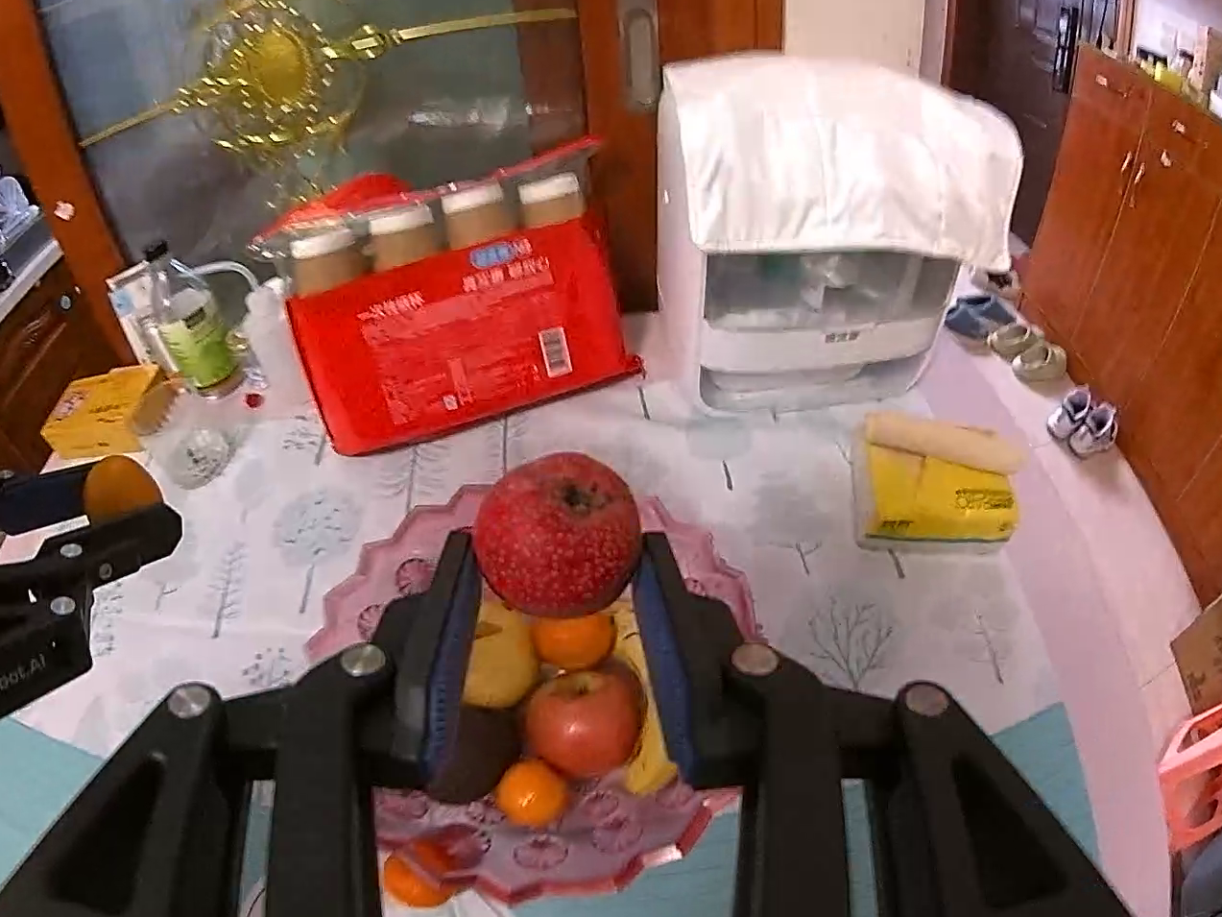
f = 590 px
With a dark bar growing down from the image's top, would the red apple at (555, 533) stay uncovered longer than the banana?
No
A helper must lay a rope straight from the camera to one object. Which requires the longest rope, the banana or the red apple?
The banana
